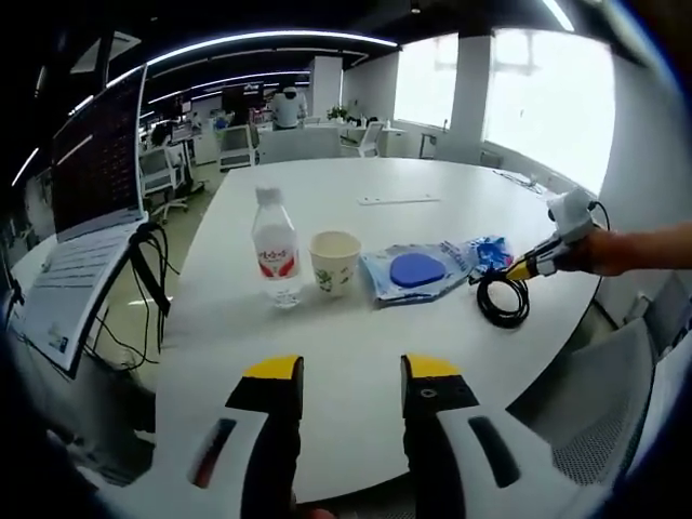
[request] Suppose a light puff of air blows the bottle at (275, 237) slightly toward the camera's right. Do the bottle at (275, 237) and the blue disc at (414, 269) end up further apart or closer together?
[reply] Closer together.
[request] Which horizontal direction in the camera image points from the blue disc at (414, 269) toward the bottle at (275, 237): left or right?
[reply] Left.
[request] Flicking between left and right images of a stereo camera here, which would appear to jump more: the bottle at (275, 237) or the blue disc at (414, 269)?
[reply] The bottle.
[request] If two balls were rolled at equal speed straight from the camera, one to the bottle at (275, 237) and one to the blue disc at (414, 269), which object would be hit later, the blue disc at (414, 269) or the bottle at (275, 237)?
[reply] The blue disc.
